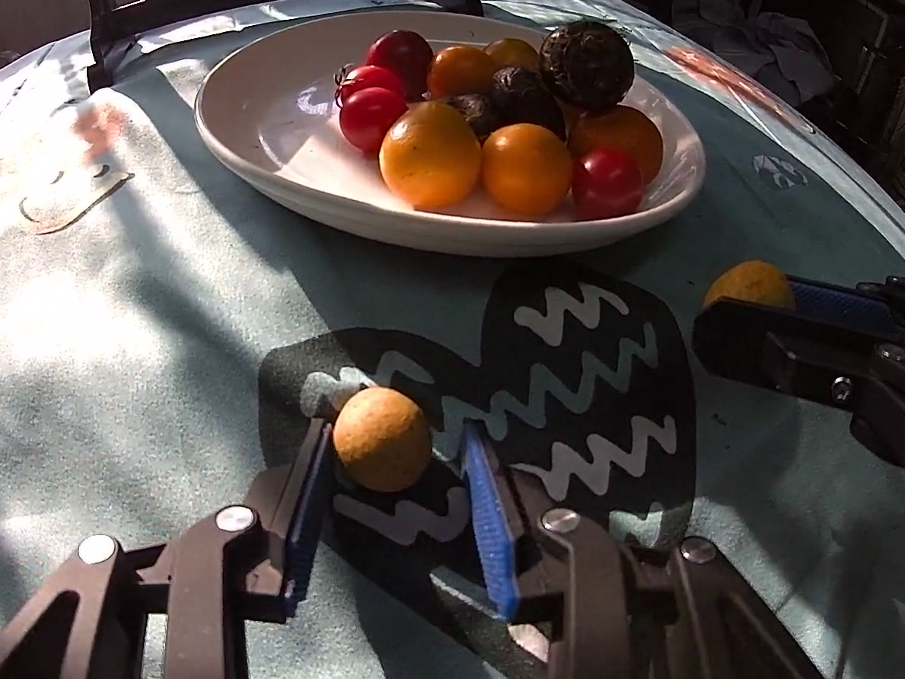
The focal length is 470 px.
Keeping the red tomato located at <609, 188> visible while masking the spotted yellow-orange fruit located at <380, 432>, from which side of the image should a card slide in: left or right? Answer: left
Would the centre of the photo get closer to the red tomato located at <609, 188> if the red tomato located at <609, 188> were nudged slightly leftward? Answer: yes
